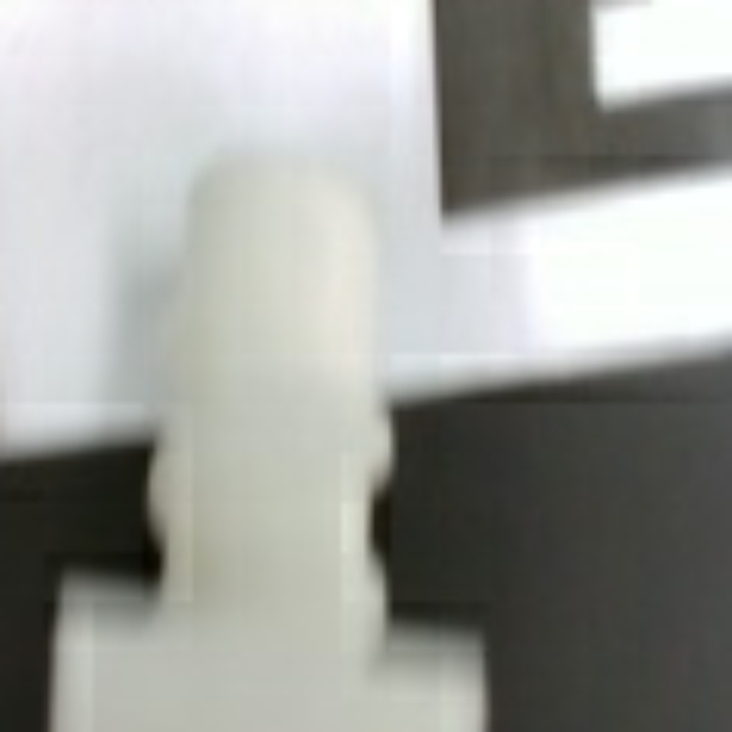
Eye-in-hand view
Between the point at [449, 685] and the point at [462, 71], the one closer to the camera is the point at [449, 685].
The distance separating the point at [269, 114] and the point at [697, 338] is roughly 5.5 centimeters.
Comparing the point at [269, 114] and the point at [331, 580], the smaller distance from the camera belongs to the point at [331, 580].
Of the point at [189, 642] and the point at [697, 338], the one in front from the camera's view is the point at [189, 642].
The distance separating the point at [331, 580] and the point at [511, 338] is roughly 4.4 centimeters.
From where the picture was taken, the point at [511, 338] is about 12.5 centimeters away.
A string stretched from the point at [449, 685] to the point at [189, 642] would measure 2.3 centimeters.
